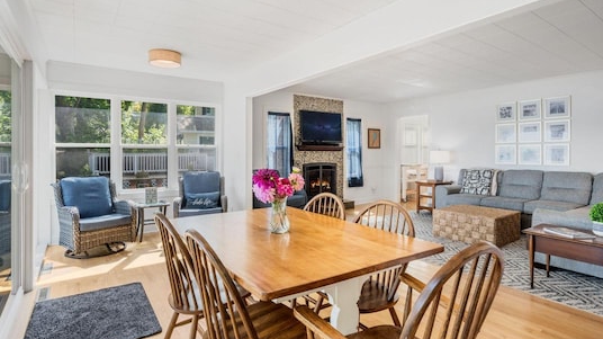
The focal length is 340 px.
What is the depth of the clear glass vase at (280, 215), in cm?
195.9
